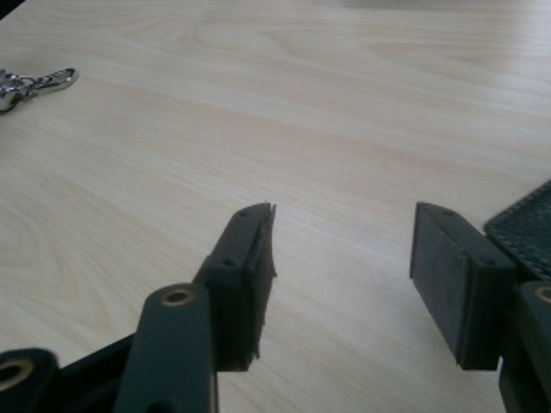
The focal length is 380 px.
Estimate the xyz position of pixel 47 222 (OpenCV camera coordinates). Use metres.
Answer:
(-0.143, 0.010, 0.249)

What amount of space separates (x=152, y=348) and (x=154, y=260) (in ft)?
0.465

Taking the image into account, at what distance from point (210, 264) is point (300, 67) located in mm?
174

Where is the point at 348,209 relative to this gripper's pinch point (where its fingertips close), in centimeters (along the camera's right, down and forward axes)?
(1.2, -0.5, 4.8)

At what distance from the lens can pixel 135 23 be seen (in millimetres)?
353

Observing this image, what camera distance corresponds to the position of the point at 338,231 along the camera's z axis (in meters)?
0.156

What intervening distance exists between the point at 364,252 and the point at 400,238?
0.015 metres

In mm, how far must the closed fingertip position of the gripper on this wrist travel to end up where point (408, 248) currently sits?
43

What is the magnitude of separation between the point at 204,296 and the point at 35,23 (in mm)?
546

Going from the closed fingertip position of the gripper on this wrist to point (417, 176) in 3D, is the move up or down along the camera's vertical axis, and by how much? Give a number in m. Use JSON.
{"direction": "up", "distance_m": 0.019}

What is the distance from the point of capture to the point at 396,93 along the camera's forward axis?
179mm

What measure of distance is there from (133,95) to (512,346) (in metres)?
0.288

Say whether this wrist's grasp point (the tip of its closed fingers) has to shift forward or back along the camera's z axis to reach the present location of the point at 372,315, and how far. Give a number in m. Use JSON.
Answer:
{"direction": "forward", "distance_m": 0.022}

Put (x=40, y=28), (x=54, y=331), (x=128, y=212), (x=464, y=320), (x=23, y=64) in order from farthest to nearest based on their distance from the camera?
1. (x=40, y=28)
2. (x=23, y=64)
3. (x=128, y=212)
4. (x=54, y=331)
5. (x=464, y=320)

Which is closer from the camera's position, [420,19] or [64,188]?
[420,19]

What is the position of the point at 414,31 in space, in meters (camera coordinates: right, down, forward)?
(0.075, -0.094, 0.195)

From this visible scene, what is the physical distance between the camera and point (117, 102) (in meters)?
0.290

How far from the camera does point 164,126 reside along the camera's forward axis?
24.9cm

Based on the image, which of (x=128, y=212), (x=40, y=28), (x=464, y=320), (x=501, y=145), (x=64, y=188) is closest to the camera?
(x=464, y=320)

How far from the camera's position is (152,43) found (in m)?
0.316

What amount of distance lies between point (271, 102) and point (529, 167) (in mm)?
136

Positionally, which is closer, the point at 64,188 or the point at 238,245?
the point at 238,245

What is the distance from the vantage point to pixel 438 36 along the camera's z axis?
0.610 feet

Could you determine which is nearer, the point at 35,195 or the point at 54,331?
the point at 54,331

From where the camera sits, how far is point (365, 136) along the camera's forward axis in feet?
0.572

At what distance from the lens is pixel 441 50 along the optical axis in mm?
180

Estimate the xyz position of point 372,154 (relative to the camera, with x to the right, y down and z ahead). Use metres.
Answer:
(0.044, -0.024, 0.167)
